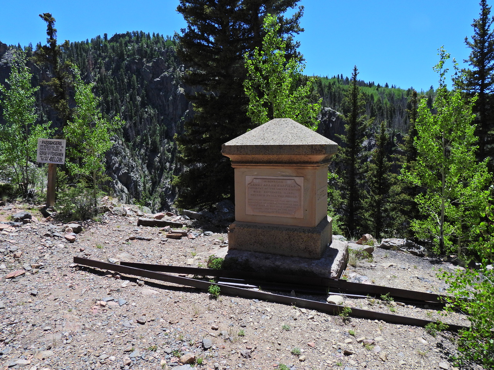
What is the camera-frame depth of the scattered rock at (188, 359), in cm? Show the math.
Opposite edges: (179, 358), (195, 358)
Real span across the view ≈ 16.0 cm
Apparent span = 195 - 179 = 16 px
Focal length ≈ 340 px
Distance from the camera = focal length * real span / apparent span = 340 * 16.0 / 16 = 340.0 cm
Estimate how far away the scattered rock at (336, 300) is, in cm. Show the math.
Opposite edges: (326, 298), (343, 301)
Real span across the view ≈ 23.6 cm
Apparent span = sqrt((343 - 326)^2 + (301 - 298)^2) = 17 px
Distance from the camera = focal length * real span / apparent span = 340 * 23.6 / 17 = 472.0 cm
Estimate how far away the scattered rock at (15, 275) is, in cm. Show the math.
Opposite edges: (5, 276), (25, 271)
Real span across the view ≈ 35.8 cm
Apparent span = sqrt((25 - 5)^2 + (276 - 271)^2) = 21 px
Distance from the camera = focal length * real span / apparent span = 340 * 35.8 / 21 = 579.6 cm
